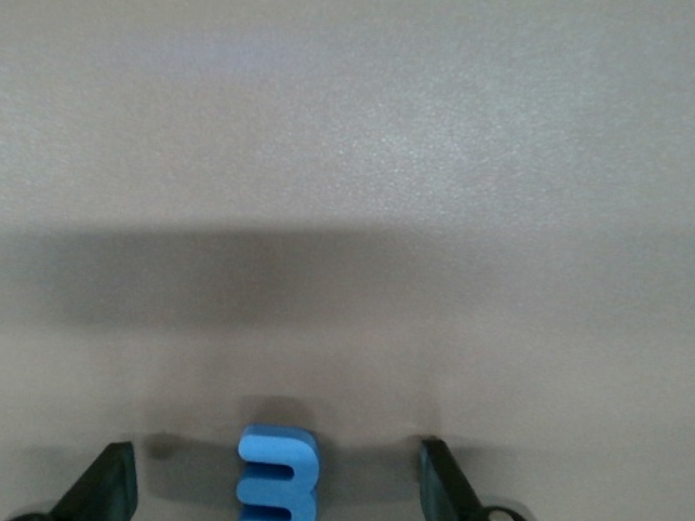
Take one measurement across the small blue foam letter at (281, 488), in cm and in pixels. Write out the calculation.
Physical size ≈ 2.2 cm
Endpoints: (238, 486), (314, 490)
Apparent size = sqrt((314 - 238)^2 + (490 - 486)^2) = 76 px
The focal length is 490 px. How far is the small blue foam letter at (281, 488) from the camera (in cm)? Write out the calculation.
Distance = focal length * physical size / apparent size = 490 * 2.2 / 76 = 14.2 cm
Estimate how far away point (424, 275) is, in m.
0.136
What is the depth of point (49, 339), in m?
0.145
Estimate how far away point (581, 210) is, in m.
0.131
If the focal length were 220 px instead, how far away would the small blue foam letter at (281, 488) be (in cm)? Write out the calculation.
Distance = focal length * physical size / apparent size = 220 * 2.2 / 76 = 6.4 cm
